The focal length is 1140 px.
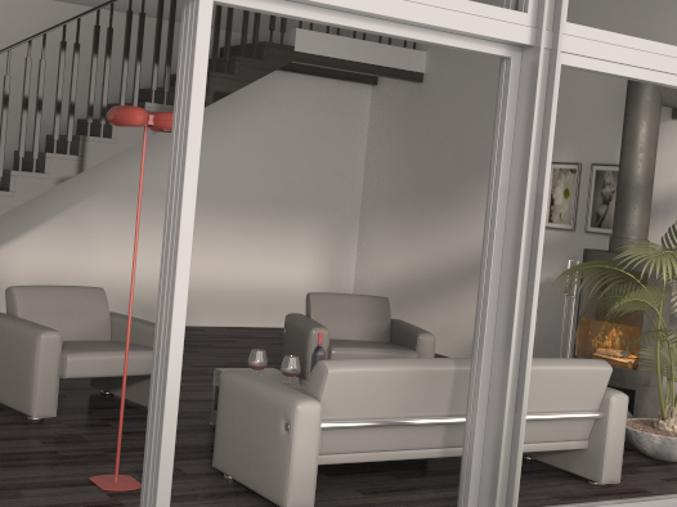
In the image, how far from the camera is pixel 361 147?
12.5m

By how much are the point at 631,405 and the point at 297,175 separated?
16.2 ft

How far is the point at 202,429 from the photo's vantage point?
6909 mm

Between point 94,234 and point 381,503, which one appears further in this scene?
point 94,234

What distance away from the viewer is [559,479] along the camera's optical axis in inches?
250

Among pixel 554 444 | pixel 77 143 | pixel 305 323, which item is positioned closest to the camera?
pixel 554 444

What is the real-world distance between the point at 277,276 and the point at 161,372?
305 inches

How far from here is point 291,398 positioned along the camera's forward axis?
5.24 m

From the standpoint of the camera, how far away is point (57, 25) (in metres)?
9.74

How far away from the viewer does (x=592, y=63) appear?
5234 mm

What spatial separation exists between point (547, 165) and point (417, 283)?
6.48 m

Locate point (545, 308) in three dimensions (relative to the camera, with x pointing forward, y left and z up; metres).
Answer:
(9.82, -1.80, -0.48)

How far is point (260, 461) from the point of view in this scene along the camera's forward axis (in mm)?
5401

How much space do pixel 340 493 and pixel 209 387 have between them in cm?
278

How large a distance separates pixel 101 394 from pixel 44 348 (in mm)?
1124

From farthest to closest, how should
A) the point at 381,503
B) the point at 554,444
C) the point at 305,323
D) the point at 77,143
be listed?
the point at 77,143
the point at 305,323
the point at 554,444
the point at 381,503

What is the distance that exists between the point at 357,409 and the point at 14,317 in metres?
2.69

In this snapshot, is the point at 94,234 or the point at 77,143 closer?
the point at 77,143

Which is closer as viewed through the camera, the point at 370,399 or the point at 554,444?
the point at 370,399

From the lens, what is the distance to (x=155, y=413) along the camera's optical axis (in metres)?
4.40

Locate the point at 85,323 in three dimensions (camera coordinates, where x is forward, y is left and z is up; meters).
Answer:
(7.50, 1.63, -0.45)

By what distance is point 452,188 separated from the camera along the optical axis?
11098 millimetres

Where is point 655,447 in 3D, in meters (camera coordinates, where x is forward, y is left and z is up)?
(6.94, -1.96, -1.20)
